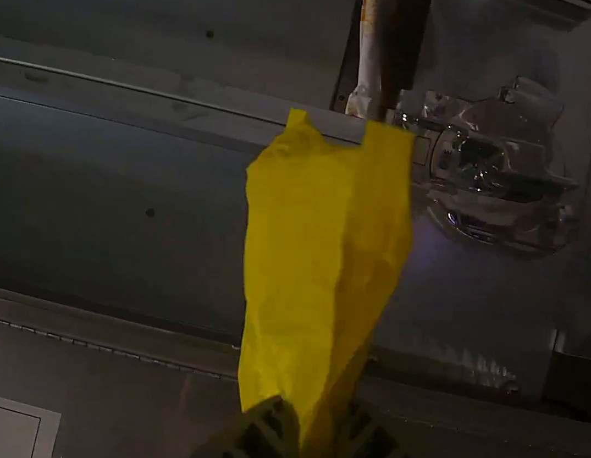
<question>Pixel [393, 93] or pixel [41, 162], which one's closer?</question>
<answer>Pixel [393, 93] is nearer the lens.</answer>
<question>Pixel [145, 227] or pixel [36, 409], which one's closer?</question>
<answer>Pixel [36, 409] is nearer the lens.</answer>
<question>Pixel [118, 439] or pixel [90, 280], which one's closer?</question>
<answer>Pixel [118, 439] is nearer the lens.</answer>
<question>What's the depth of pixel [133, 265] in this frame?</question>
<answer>Somewhere near 33.5cm.</answer>
